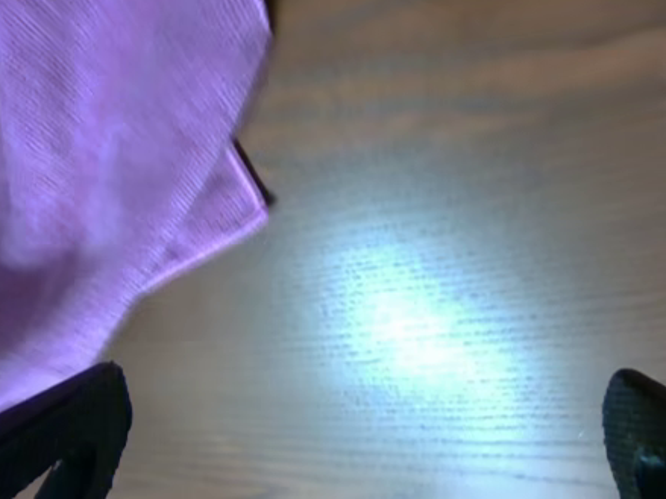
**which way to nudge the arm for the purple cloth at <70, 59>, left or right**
My answer: left.

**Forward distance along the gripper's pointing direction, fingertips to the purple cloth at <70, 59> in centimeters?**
Approx. 15.8 cm.

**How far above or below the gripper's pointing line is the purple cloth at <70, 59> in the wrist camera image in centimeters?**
Offset is 4.7 cm up.

